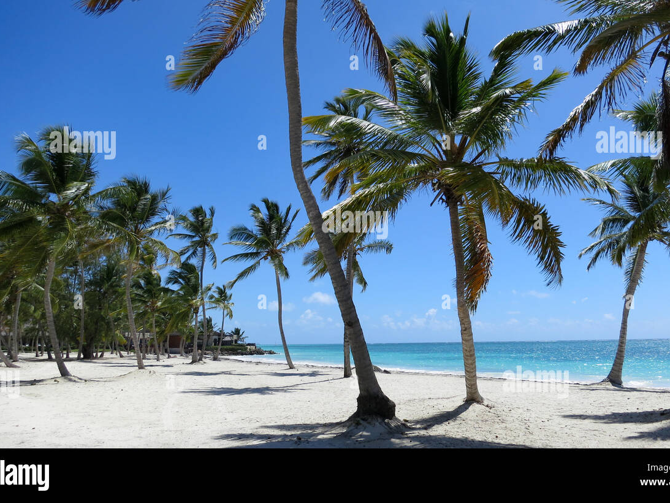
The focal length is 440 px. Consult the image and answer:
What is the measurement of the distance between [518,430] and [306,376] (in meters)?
15.5

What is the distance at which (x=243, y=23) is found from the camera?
7650 mm

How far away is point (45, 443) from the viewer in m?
6.78

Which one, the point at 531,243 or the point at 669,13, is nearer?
the point at 669,13

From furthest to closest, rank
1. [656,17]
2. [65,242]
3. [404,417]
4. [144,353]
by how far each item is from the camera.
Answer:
[144,353] > [65,242] > [404,417] > [656,17]

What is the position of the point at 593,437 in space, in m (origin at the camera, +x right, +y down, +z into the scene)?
(4.27, 3.07, 7.13)

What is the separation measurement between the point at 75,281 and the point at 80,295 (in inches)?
250

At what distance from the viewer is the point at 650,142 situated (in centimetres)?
1075

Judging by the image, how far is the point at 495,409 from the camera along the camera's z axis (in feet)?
29.9

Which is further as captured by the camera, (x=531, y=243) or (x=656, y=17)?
(x=531, y=243)

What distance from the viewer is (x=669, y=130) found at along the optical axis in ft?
27.5

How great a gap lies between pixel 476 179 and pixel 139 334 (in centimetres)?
6560

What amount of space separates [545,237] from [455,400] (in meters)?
4.38

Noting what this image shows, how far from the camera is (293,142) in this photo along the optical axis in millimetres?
7434

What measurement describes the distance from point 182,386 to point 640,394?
15272 millimetres

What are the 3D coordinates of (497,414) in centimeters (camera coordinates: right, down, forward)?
(325, 326, 871)

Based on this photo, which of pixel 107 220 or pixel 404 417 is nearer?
pixel 404 417

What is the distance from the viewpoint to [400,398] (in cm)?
1282

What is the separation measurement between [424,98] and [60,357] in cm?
1657

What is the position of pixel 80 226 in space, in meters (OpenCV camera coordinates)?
(-9.78, -0.96, 17.58)

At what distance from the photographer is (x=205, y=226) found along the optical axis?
3249cm

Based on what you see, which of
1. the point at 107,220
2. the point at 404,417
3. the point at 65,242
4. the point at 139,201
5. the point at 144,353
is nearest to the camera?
the point at 404,417

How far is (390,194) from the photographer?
897 centimetres
